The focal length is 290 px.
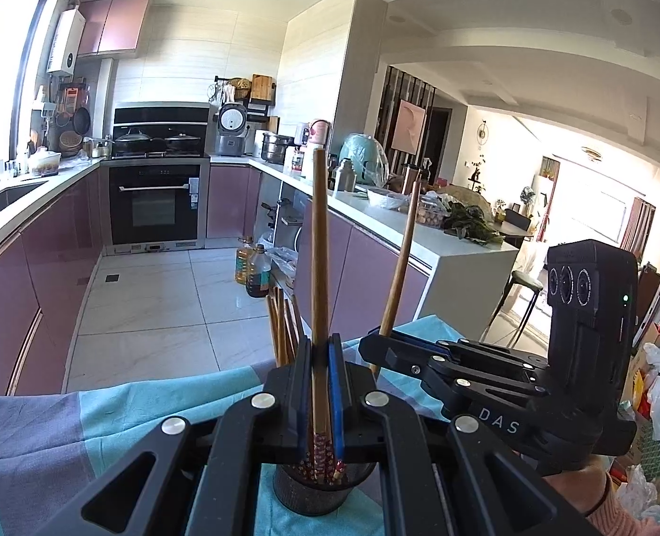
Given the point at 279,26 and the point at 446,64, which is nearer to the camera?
the point at 279,26

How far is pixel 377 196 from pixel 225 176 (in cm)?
145.5

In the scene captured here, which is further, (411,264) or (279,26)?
(279,26)

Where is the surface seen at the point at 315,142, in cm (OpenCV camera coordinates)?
(-8.6, -77.9, 169.6)

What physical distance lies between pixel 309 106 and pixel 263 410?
85.39 inches

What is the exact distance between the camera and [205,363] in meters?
1.198

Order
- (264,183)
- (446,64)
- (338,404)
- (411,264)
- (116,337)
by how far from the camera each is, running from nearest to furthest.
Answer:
(338,404) < (411,264) < (116,337) < (264,183) < (446,64)

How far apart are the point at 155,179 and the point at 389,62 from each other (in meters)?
2.684

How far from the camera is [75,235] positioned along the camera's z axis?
1.148 meters

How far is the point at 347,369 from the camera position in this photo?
0.316 feet

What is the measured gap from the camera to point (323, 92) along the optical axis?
1.700 meters

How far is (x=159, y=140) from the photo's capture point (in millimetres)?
1830

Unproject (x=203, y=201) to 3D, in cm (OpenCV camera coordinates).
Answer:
(-99.4, -52.5, 210.6)

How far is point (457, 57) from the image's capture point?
192.7cm

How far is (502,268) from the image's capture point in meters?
1.033

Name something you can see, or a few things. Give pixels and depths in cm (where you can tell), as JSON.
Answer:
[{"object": "black mesh holder", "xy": [314, 491]}, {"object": "brown chopstick", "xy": [319, 248], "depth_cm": 12.3}]

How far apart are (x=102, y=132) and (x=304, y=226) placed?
2061 mm

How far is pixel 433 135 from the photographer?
12.818ft
